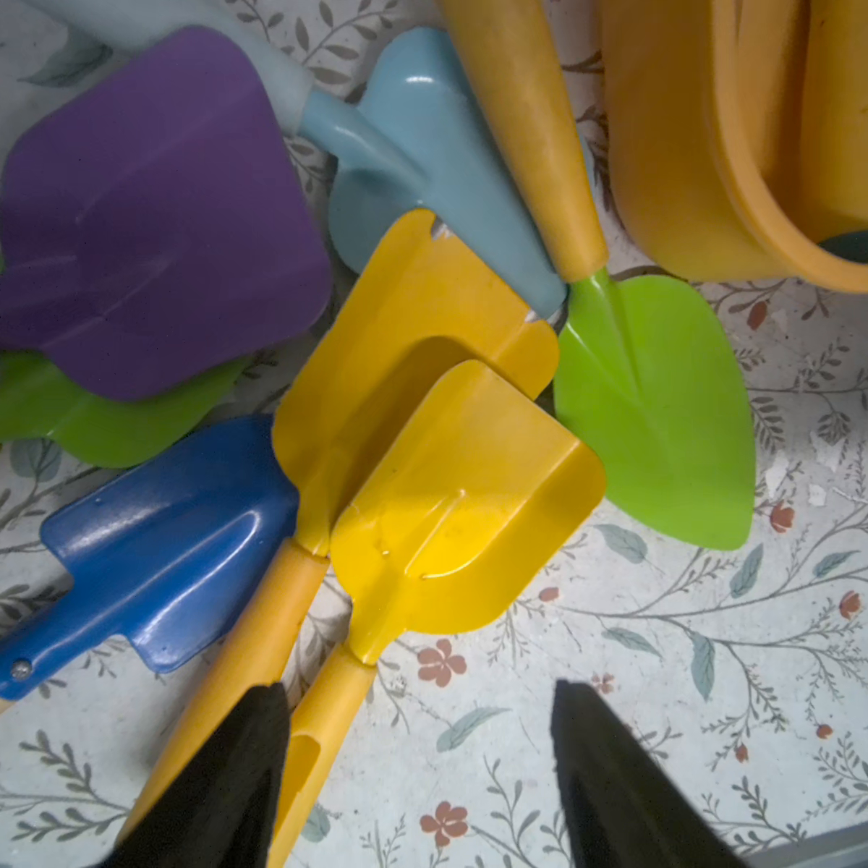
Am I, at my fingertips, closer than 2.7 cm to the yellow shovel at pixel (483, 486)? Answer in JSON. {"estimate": false}
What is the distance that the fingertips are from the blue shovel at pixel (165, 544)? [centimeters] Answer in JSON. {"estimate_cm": 9.6}
